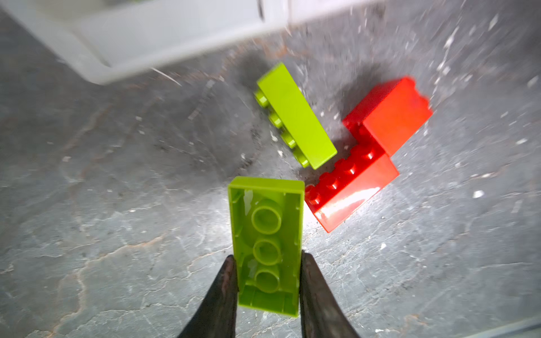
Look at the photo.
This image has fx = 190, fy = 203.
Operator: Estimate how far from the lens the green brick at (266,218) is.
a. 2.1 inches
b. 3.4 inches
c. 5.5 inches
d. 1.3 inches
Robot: b
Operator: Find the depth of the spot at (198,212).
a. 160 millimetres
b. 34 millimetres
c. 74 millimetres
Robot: a
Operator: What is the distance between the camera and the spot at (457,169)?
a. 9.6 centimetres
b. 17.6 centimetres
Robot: b
